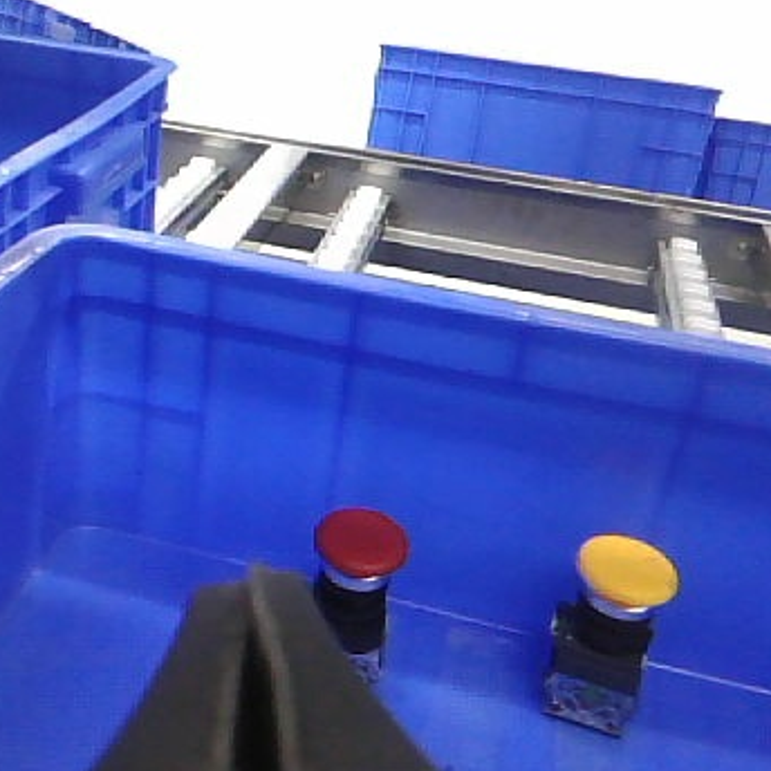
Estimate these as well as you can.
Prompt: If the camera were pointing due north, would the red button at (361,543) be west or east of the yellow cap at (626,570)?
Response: West

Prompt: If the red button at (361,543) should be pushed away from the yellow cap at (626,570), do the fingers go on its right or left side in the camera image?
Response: Right

